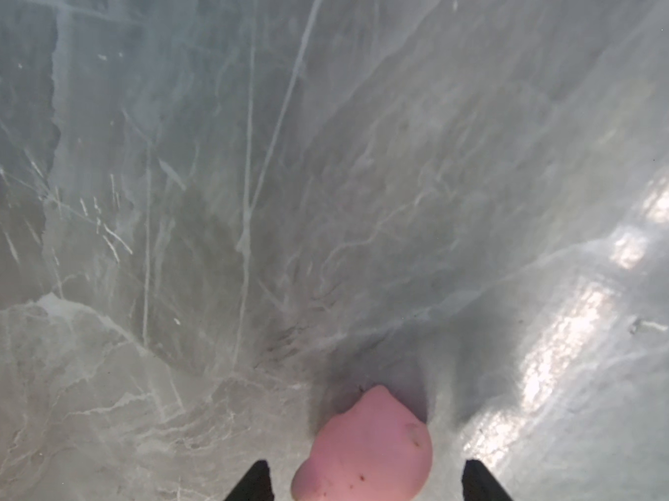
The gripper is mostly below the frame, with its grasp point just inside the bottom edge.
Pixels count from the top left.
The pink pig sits 5 mm from the gripper's fingertips.
